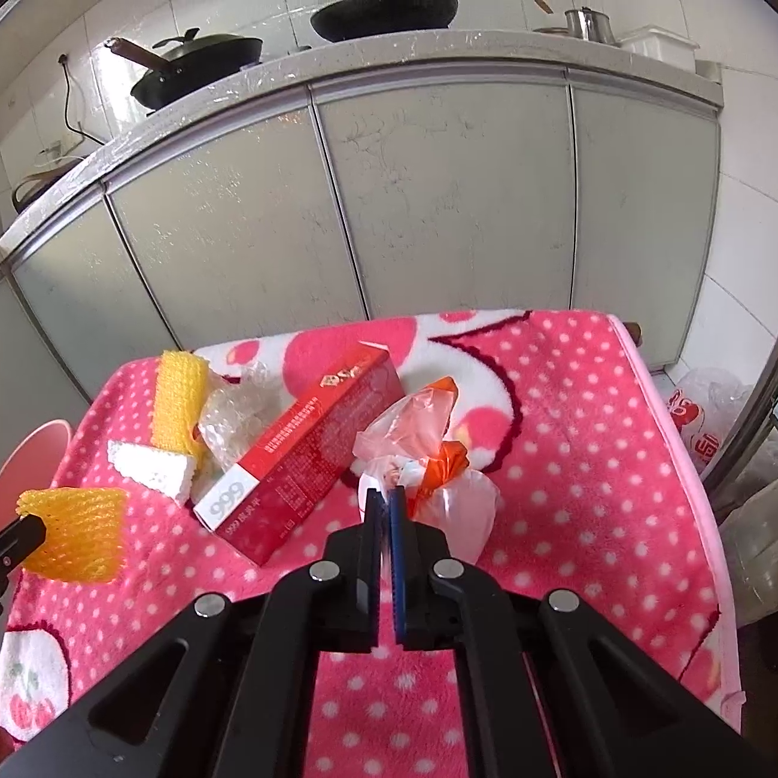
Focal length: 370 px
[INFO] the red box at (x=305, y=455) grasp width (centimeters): 5
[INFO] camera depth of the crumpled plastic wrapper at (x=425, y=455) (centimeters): 13
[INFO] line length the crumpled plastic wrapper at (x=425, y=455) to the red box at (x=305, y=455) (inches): 3
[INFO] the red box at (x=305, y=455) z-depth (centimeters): 18
